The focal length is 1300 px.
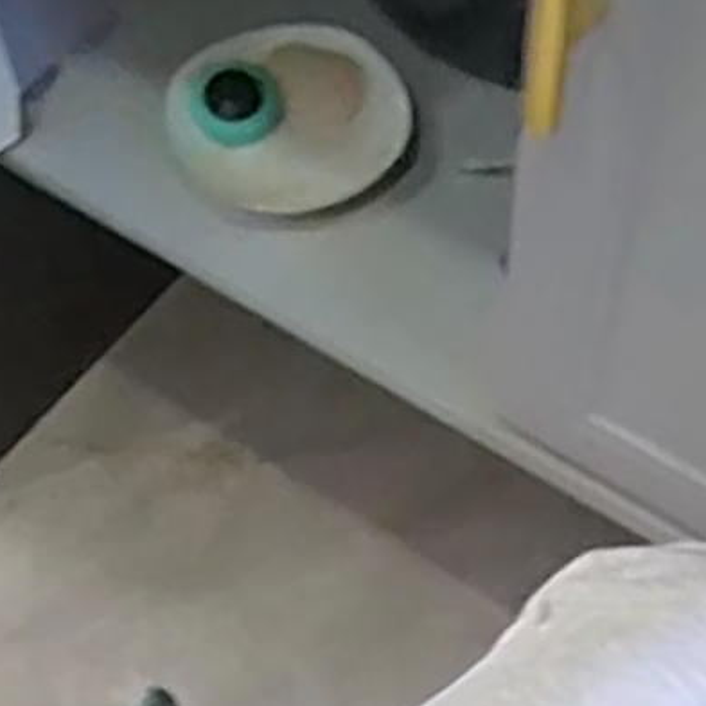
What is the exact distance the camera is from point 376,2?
660 millimetres

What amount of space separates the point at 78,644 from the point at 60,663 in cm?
1.7

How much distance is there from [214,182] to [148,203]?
104mm

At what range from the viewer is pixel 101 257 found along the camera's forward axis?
89.7 cm

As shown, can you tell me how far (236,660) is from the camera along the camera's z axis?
853 millimetres

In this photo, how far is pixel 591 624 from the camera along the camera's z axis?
0.422 metres

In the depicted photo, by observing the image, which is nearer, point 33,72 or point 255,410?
point 33,72

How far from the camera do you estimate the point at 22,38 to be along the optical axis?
673 mm

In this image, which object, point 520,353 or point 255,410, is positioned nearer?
point 520,353

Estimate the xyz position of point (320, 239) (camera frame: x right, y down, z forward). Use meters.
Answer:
(-0.016, -0.058, 0.689)

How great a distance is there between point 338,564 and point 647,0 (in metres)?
0.562

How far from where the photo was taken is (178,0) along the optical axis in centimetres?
76.0

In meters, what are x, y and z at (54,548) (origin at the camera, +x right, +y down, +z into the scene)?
(-0.203, 0.135, 0.897)

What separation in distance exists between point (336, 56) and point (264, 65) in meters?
0.037

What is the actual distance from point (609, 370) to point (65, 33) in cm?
36.5

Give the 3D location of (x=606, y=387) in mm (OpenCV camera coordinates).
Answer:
(100, 13, 509)

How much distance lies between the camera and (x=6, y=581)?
88.5cm

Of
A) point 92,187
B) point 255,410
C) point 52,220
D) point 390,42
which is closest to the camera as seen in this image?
point 390,42

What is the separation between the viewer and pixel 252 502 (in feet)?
2.932

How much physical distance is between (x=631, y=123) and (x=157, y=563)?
57.4cm

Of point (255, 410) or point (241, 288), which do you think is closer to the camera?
point (241, 288)

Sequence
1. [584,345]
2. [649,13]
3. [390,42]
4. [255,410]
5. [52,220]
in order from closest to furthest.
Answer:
[649,13] < [584,345] < [390,42] < [52,220] < [255,410]

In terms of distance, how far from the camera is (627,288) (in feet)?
1.509
